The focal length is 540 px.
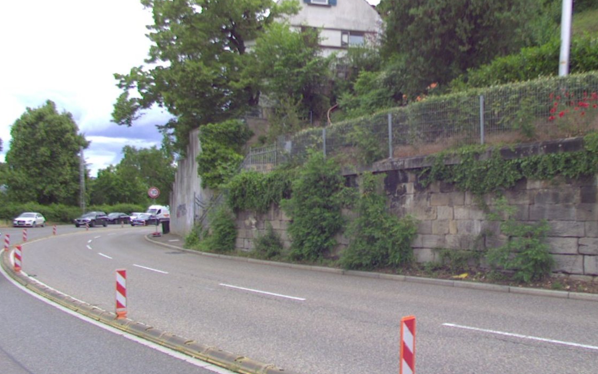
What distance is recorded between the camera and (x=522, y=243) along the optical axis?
32.3 feet

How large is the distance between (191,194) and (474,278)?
2052cm

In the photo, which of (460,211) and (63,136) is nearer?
(460,211)

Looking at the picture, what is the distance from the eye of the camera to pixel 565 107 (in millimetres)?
9626

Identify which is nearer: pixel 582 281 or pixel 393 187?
pixel 582 281

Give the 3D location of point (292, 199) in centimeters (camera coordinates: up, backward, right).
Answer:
(-37, -1592, -17)

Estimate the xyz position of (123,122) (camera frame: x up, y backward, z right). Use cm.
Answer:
(321, -2907, -897)

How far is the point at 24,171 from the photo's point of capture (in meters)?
66.5

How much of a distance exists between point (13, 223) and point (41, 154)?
43.7ft

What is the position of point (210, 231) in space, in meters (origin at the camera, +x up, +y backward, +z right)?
(-1.71, -21.38, -3.37)

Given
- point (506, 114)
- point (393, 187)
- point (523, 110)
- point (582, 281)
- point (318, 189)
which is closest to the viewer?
point (582, 281)

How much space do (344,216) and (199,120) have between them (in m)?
19.5

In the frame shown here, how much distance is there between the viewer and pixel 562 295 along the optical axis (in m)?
8.79

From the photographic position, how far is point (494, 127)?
1107 centimetres

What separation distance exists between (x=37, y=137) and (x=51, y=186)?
18.4 feet

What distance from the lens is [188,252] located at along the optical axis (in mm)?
22579

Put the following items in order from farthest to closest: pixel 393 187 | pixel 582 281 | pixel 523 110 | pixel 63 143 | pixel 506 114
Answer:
pixel 63 143 > pixel 393 187 > pixel 506 114 > pixel 523 110 > pixel 582 281

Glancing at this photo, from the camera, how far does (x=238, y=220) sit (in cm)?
1897

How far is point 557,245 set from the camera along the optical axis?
9.37 metres

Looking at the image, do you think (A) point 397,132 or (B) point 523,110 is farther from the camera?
(A) point 397,132

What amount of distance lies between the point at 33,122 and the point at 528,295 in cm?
6878

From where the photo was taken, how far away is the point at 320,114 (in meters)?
27.4

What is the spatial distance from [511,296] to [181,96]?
25863 millimetres
